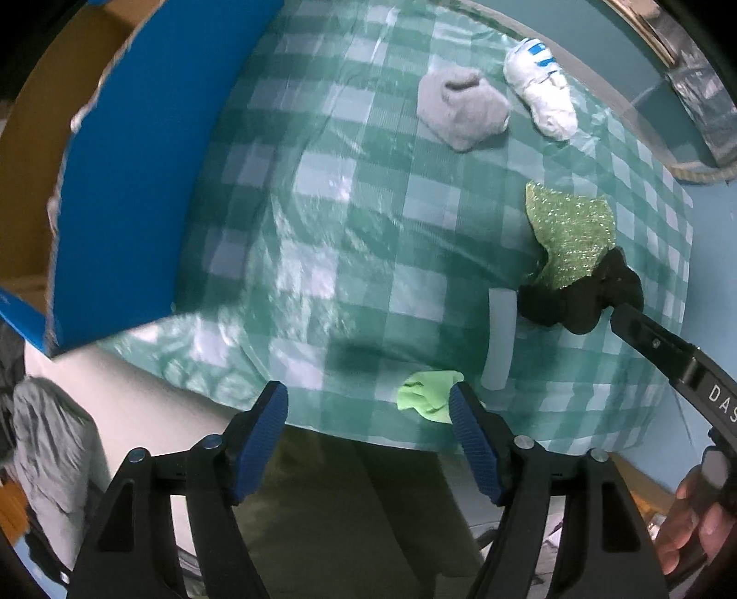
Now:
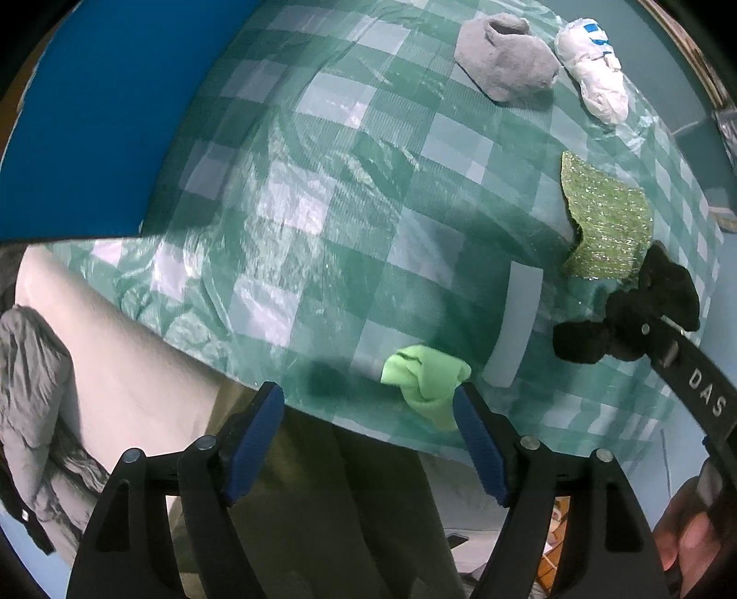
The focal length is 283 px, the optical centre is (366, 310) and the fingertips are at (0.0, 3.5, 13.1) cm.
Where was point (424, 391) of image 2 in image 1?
[433, 403]
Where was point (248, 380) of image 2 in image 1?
[294, 420]
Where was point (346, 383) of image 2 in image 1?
[374, 410]
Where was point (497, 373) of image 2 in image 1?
[492, 378]
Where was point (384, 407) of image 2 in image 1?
[406, 423]
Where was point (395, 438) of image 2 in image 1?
[419, 445]
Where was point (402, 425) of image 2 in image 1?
[422, 434]
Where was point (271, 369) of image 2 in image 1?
[311, 408]
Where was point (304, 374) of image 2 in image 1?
[339, 408]
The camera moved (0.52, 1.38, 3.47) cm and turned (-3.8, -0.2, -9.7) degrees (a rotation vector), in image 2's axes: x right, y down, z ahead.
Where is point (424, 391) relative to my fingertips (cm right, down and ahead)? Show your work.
Match in image 1: (433, 403)
Lens distortion: small
Corrected for the turn = (433, 403) rotated by (3.8, 0.2, 9.7) degrees = (418, 393)
Shift in x = 418 - 424 = -6 px, too small to triangulate
Estimated depth ≈ 13.4 cm
Right of the camera ≈ 2.9 cm
Down from the camera ≈ 4.0 cm
Offset = (right, down, depth) - fingertips = (2.9, 4.0, 13.4) - (0.0, 3.5, 13.1) = (2.9, 0.5, 0.3) cm
If I closed now, would that point be between the fingertips? maybe
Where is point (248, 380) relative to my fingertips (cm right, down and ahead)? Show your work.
Match in image 1: (294, 420)
Lens distortion: small
Corrected for the turn = (294, 420) rotated by (3.8, 0.2, 9.7) degrees = (281, 386)
Shift in x = 281 - 248 = 33 px
Pixels from centre = 281 - 366 = -85 px
Depth = (focal length × move right - pixels from centre × move ahead) / shift = (283 × 0.52 - (-85) × 3.47) / 33 = (147.16 - (-294.95)) / 33 = 442.11 / 33 = 13.4 cm
Right of the camera ≈ -6.1 cm
Down from the camera ≈ 3.6 cm
Offset = (right, down, depth) - fingertips = (-6.1, 3.6, 13.4) - (0.0, 3.5, 13.1) = (-6.1, 0.1, 0.3) cm
If I closed now, would that point be between the fingertips? no
